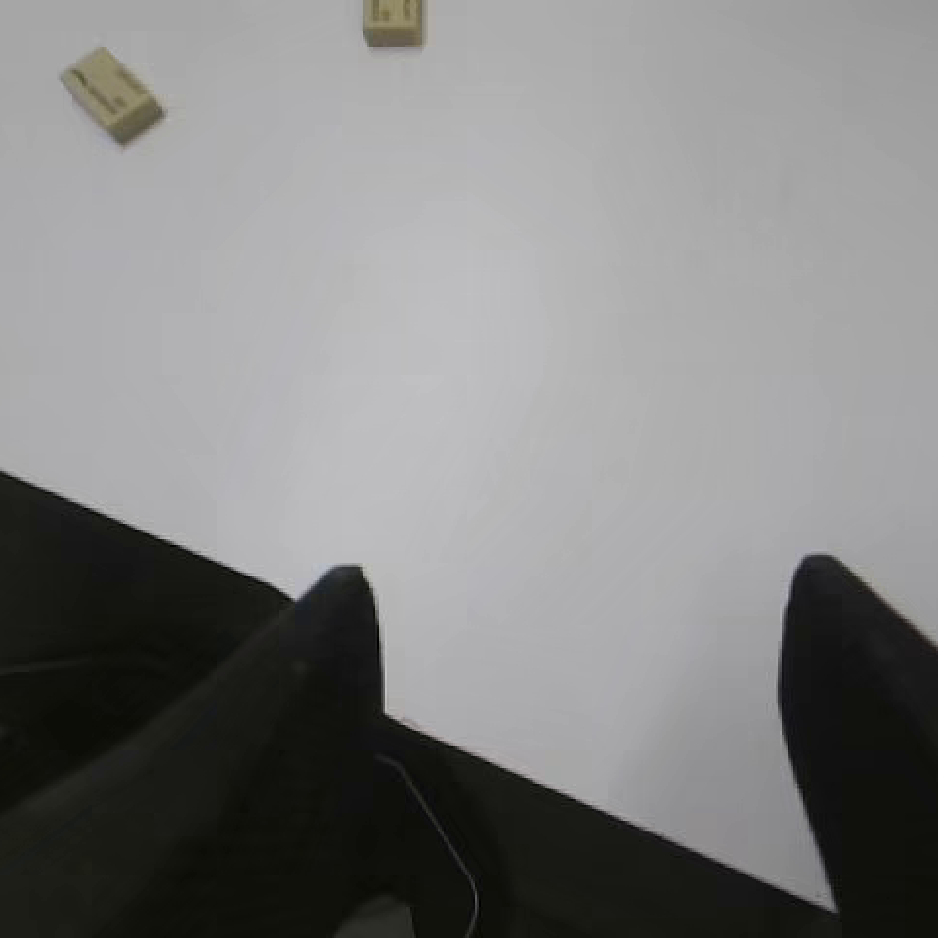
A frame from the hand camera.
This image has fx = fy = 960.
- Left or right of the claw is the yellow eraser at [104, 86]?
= left
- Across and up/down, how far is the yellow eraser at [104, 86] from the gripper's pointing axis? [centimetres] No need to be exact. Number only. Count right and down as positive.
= -17, -4
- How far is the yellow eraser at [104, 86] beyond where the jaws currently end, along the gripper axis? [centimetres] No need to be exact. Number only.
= 29
